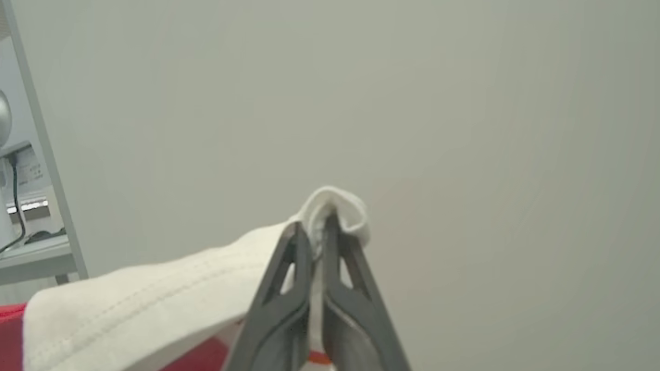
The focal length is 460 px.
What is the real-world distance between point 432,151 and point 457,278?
0.157m

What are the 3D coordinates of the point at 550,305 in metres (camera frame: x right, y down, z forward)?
(0.247, 0.135, 0.532)

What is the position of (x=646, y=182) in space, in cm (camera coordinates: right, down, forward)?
(31.6, -0.3, 46.6)

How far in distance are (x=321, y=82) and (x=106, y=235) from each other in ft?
1.468

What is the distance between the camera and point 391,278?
58.7 cm

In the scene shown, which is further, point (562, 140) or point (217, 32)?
point (217, 32)

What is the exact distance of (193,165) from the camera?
0.642m

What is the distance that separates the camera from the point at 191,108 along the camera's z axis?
0.619 metres

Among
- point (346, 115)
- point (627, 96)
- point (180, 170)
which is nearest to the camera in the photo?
point (627, 96)

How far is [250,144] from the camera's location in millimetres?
603

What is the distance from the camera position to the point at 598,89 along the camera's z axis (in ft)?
1.506

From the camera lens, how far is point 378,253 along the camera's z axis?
23.03 inches

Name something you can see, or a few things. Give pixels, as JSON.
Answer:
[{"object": "white hem", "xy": [155, 326]}]

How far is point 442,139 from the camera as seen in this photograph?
522 millimetres

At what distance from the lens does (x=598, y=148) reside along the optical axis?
0.472 meters

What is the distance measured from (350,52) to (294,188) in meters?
0.188

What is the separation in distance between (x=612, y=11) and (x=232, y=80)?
1.404ft
